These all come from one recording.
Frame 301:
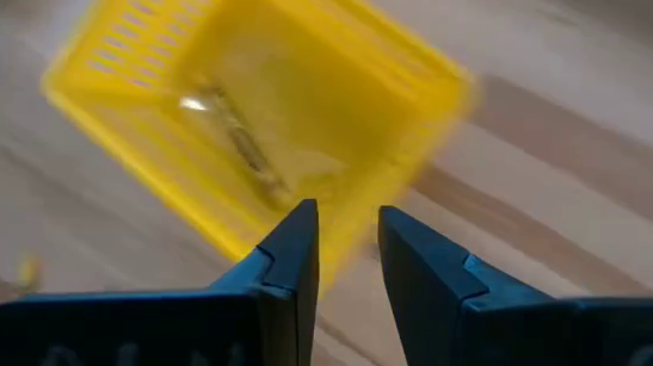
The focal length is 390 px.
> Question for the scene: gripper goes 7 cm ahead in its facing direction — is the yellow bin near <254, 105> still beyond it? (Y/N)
Y
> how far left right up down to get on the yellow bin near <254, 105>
4.7 cm to the left, 0.5 cm up
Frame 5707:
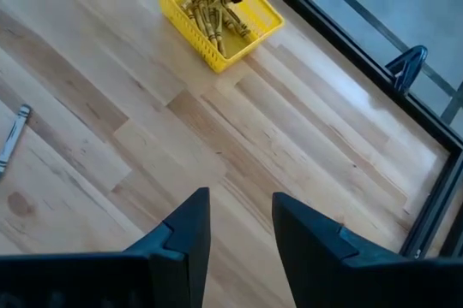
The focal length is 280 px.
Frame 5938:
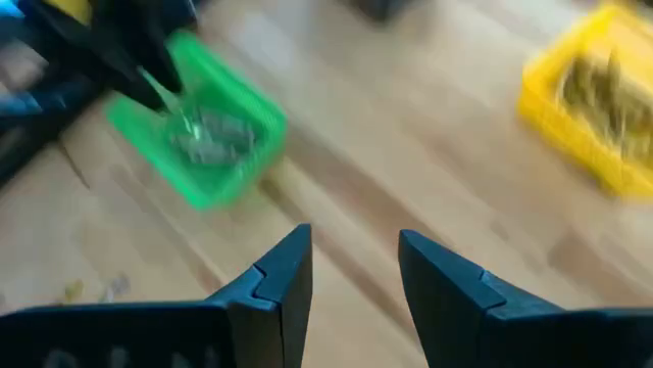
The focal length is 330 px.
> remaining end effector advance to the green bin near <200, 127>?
26.7 cm
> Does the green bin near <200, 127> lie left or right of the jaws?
left
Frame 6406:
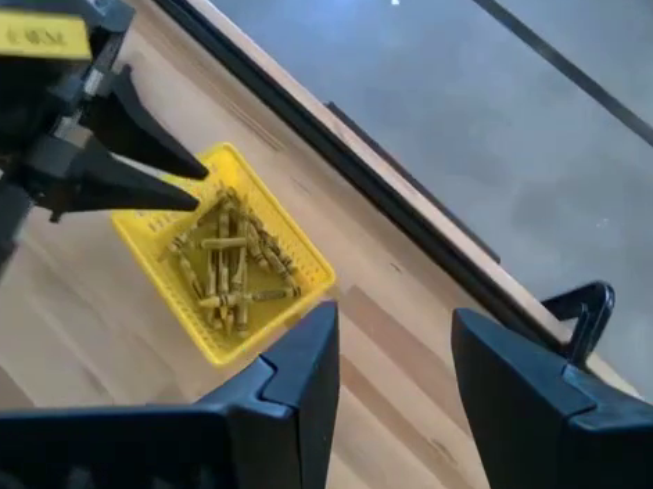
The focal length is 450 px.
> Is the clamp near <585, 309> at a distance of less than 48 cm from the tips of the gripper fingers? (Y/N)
Y
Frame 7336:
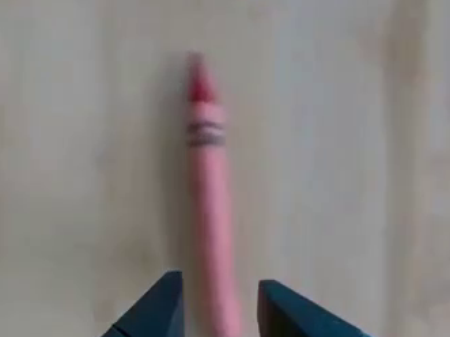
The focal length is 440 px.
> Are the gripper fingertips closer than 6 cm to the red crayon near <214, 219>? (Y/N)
Y
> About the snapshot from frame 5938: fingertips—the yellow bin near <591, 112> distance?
31.6 cm
